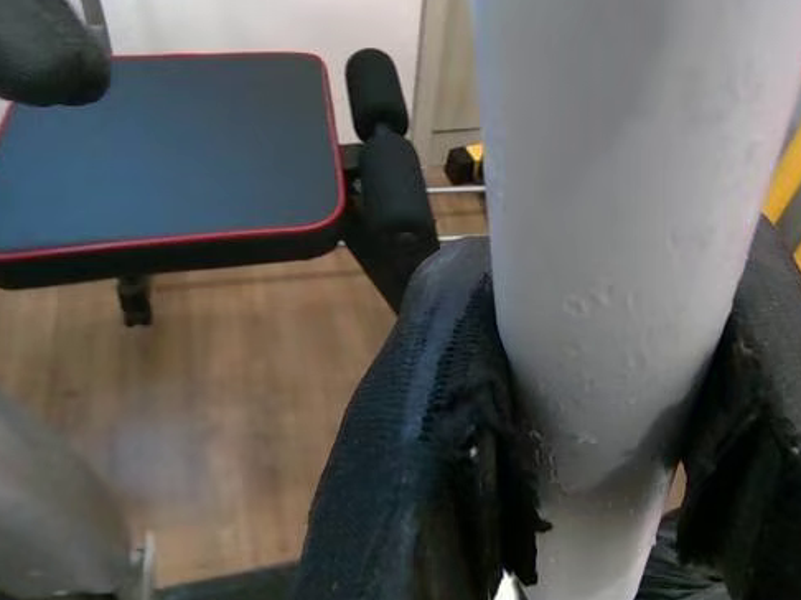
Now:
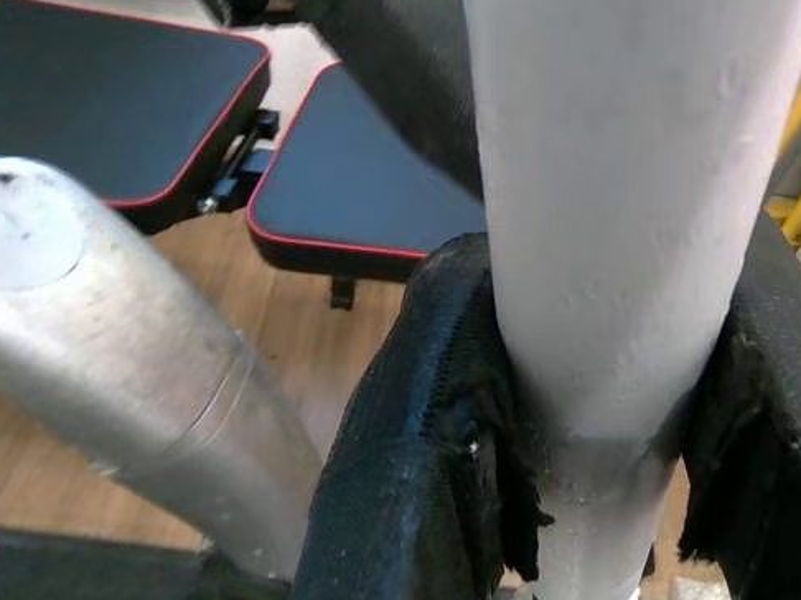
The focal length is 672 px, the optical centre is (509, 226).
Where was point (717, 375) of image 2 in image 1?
on the gripper
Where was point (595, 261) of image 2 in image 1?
moved
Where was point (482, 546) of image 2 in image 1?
on the gripper
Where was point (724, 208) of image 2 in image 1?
on the gripper
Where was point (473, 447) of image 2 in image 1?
on the gripper
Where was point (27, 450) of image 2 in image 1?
out of view
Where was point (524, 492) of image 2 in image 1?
on the gripper
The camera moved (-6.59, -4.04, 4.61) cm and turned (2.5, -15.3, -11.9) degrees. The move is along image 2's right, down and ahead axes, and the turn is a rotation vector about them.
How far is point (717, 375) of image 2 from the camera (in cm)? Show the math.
In image 1: it moves with the camera, so can't triangulate
Estimated depth ≈ 6.8 cm
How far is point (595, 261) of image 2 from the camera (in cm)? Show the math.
In image 1: it moved, so can't triangulate
Estimated depth ≈ 5.5 cm
